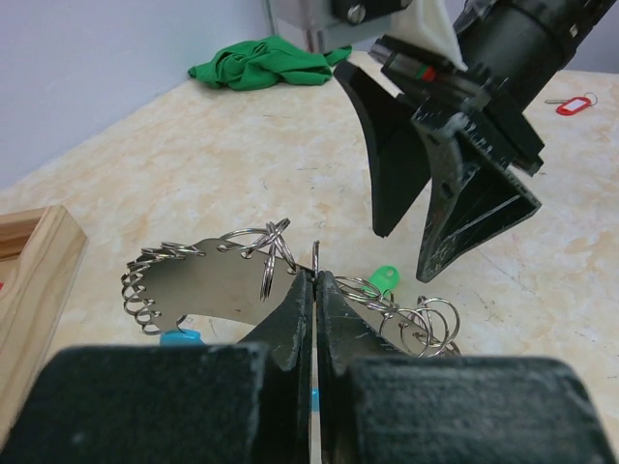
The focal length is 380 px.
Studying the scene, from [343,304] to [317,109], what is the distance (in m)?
0.503

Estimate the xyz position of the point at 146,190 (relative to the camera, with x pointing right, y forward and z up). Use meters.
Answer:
(-0.208, 0.466, 0.052)

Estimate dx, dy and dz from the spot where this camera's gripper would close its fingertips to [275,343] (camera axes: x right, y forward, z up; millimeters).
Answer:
(-9, -68, -5)

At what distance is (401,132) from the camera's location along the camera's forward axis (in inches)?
9.03

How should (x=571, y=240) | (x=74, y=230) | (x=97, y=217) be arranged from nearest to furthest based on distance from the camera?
1. (x=571, y=240)
2. (x=74, y=230)
3. (x=97, y=217)

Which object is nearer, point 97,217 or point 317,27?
point 317,27

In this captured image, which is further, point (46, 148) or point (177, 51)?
point (177, 51)

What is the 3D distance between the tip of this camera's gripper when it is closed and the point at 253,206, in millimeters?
284

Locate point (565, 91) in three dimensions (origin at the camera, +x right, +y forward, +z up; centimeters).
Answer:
(35.0, 52.1, 19.7)

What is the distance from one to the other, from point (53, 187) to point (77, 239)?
16.3cm

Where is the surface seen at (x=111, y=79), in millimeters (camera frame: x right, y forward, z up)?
(-325, 599, 245)

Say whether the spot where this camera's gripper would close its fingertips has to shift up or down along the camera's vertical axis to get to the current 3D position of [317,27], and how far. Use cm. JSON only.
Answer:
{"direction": "up", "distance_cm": 9.2}

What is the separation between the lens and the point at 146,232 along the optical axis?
410 millimetres

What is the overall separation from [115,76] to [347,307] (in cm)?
65.6

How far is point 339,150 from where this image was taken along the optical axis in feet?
1.577

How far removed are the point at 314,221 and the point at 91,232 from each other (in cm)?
25.3

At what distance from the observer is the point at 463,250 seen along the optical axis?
8.93 inches

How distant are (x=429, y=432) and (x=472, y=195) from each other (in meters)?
0.189

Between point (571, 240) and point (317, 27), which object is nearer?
point (317, 27)

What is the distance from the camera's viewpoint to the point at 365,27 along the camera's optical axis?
0.138 m

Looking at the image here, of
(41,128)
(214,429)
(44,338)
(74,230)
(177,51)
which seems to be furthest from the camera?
(177,51)

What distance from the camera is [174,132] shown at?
0.569 meters

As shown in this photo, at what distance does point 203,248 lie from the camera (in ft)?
0.582

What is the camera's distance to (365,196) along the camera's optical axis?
41.0 centimetres

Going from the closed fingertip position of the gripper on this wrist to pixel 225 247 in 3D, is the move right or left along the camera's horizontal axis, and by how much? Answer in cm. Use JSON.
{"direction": "left", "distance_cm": 4.2}

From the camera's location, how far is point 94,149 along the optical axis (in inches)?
22.15

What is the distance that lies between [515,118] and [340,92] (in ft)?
1.504
